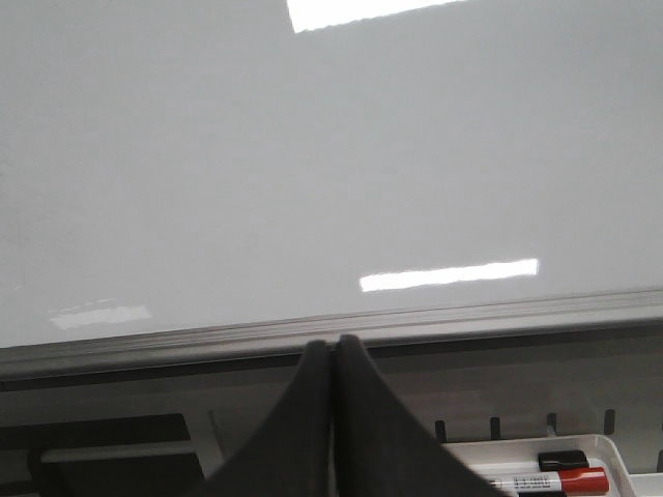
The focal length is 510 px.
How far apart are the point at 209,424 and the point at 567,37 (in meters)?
0.36

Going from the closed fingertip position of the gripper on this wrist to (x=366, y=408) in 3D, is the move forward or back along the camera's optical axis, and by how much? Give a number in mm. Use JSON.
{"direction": "back", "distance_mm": 34}

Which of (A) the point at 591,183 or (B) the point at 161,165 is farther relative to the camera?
(B) the point at 161,165

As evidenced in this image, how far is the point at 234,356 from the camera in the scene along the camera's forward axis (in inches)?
12.34

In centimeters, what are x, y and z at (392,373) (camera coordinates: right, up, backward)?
(3.7, -8.9, -33.5)

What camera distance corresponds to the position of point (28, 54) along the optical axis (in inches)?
14.63

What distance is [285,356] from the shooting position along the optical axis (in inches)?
12.36

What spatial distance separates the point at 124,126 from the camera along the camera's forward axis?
0.35 m

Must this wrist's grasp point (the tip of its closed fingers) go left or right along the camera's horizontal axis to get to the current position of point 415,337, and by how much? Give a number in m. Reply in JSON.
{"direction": "right", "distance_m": 0.046}

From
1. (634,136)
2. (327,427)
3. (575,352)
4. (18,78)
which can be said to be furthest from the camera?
(18,78)

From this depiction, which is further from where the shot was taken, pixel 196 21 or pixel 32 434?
pixel 32 434

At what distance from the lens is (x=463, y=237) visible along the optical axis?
0.31 meters

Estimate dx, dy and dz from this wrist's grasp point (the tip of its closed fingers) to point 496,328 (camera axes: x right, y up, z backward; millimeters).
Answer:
(92, -21, -176)

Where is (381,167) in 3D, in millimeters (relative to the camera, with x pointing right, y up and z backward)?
(29, 45, -320)

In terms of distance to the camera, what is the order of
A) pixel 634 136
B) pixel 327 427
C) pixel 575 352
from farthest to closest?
pixel 575 352 → pixel 634 136 → pixel 327 427

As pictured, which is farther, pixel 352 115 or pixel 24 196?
pixel 24 196

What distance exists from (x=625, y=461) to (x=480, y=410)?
12.0 cm

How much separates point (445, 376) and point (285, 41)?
0.813ft

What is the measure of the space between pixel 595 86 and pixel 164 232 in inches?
11.17

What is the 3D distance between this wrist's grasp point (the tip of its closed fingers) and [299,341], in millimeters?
194

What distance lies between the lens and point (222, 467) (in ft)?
0.23

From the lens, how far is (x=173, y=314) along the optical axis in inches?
12.89

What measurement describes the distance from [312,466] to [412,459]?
0.045 feet

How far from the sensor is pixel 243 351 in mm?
312

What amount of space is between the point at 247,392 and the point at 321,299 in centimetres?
9.7

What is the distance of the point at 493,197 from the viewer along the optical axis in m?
0.31

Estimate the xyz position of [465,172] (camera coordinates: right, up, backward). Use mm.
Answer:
(80, 40, -312)
